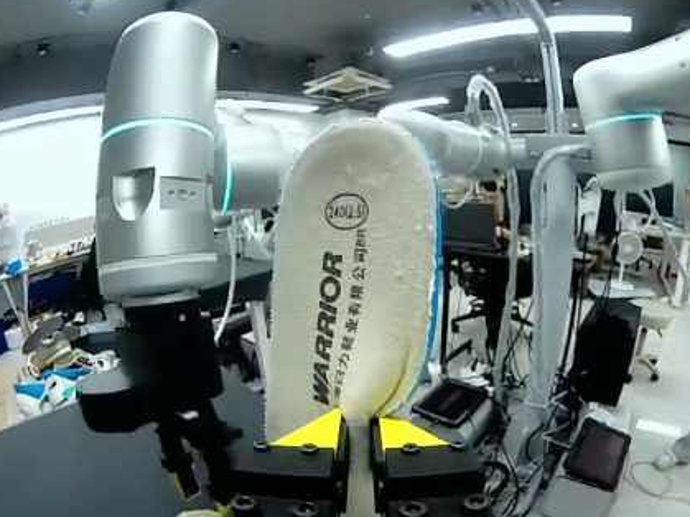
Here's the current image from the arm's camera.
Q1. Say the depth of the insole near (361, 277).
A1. roughly 4.3 in

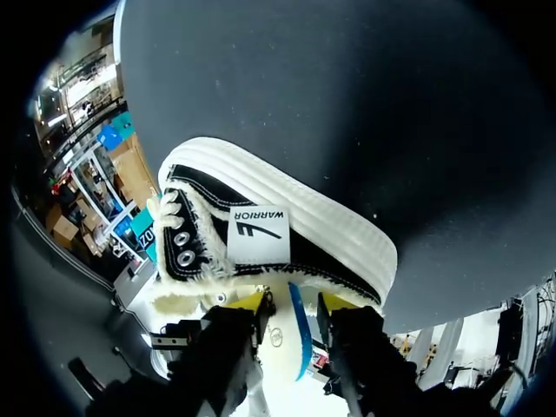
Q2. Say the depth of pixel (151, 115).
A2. roughly 7.4 in

